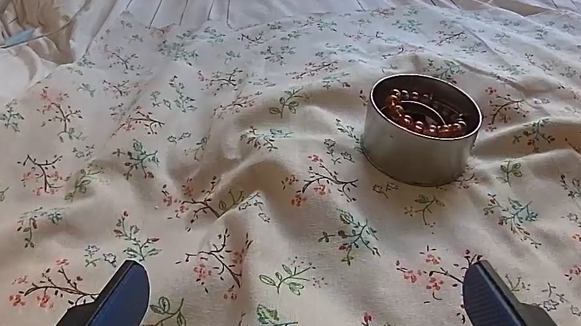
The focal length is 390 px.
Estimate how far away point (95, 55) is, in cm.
50.7
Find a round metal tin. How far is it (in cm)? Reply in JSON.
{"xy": [424, 138], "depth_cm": 28.0}
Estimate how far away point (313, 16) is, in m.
0.623
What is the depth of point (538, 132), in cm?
31.3
